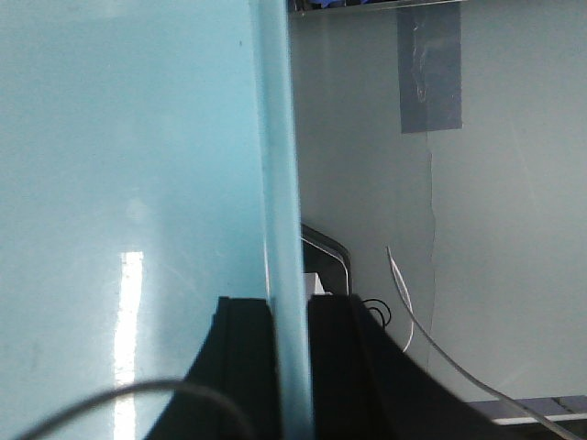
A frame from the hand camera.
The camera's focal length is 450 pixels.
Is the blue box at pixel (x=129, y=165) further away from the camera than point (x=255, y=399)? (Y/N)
Y
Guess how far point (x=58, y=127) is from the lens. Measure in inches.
Around 6.3 in.
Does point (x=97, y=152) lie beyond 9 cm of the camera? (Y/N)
Y
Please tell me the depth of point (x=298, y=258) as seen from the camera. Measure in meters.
I'd say 0.113 m.
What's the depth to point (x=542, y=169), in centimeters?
100.3 cm or so.
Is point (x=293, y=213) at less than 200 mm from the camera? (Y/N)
Y
